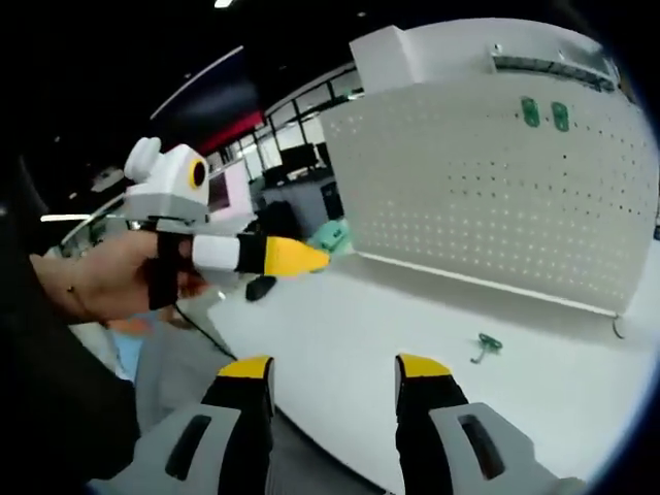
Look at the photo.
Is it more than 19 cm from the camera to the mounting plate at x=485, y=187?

yes

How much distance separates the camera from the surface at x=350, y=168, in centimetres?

45.4 cm

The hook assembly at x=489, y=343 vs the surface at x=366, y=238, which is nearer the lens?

the hook assembly at x=489, y=343

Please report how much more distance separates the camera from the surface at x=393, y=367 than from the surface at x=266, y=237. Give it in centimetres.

13.2 cm

